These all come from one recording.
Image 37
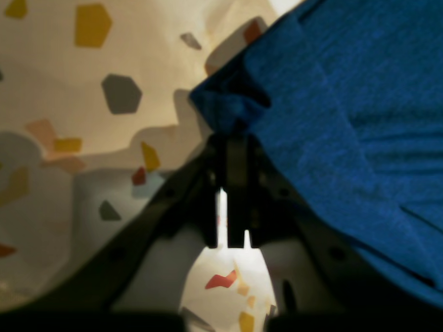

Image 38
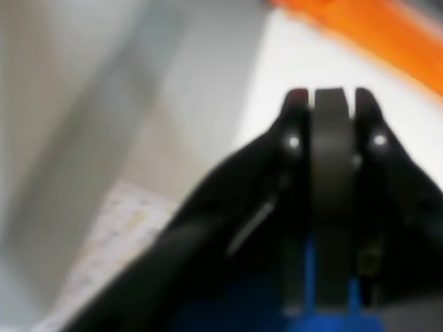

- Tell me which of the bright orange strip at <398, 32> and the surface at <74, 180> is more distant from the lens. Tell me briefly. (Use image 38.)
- The bright orange strip at <398, 32> is the more distant one.
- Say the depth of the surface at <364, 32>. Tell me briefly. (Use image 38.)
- Close to 101.9 centimeters.
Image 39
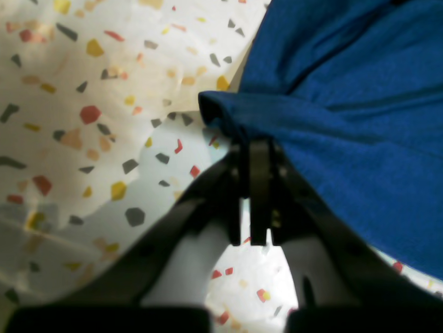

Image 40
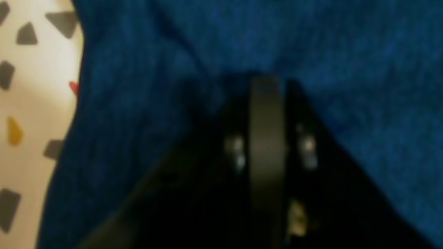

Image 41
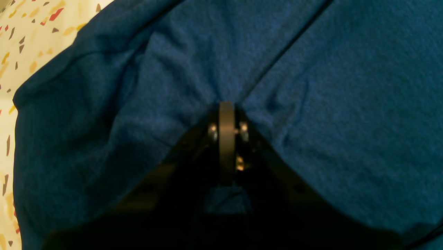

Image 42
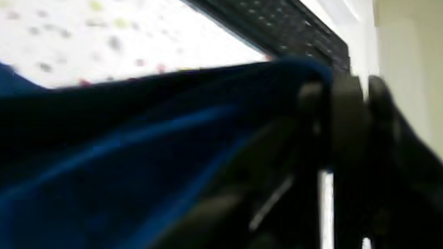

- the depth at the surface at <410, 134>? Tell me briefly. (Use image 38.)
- 85.3 centimeters, roughly.
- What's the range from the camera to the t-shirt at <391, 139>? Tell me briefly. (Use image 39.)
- The camera is 22.0 centimeters from the t-shirt at <391, 139>.
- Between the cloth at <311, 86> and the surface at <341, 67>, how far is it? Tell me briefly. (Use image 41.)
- 2.1 centimeters
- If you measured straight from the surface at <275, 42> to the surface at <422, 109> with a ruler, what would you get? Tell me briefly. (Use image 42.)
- 42.6 centimeters
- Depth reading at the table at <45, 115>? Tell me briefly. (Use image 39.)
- Looks like 20.0 centimeters.
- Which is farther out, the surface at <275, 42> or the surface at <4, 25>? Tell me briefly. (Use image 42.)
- The surface at <275, 42> sits farther back.
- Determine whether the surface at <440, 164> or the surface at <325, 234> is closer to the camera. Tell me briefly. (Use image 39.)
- The closer one is the surface at <325, 234>.
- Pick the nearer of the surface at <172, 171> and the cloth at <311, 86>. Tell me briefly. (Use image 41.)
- The surface at <172, 171> sits closer.
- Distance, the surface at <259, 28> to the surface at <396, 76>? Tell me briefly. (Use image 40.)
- The distance is about 3.7 centimeters.
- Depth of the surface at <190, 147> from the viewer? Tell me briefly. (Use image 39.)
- It's about 21.1 centimeters away.
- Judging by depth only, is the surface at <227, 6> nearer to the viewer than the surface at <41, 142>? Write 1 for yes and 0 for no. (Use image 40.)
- 1
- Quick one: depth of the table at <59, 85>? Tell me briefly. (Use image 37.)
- Approximately 9.3 centimeters.
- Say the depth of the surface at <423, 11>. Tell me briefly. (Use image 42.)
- The surface at <423, 11> sits about 97.5 centimeters away.
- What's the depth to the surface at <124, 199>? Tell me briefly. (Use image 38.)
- Close to 59.3 centimeters.
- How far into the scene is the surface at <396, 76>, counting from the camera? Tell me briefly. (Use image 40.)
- About 10.8 centimeters.
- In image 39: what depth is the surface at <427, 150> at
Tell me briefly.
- Its depth is about 22.6 centimeters.
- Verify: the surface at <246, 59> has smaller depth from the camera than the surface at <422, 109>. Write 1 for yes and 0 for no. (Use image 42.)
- 1
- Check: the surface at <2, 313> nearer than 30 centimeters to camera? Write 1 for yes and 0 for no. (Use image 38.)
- 0
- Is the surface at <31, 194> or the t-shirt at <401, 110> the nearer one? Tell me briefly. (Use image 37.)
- I'd say the surface at <31, 194>.
